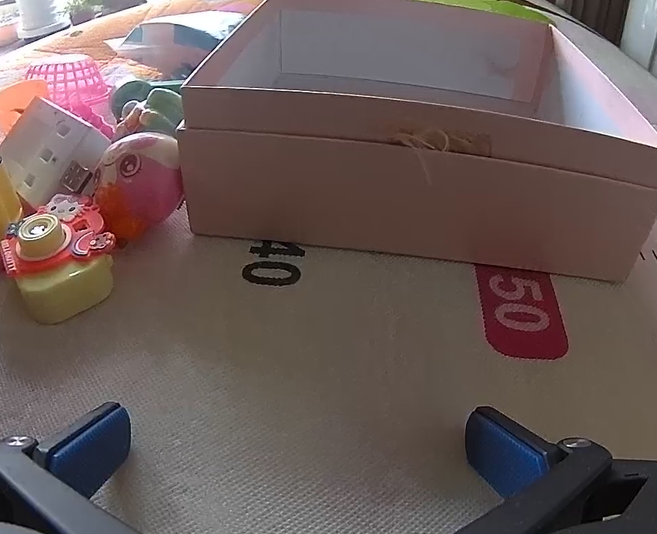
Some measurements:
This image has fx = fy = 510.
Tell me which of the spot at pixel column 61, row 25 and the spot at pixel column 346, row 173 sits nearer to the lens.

the spot at pixel column 346, row 173

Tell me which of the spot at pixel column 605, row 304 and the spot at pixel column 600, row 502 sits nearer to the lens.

the spot at pixel column 600, row 502

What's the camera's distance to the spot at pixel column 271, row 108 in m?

0.164 meters

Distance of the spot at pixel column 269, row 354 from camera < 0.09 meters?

no

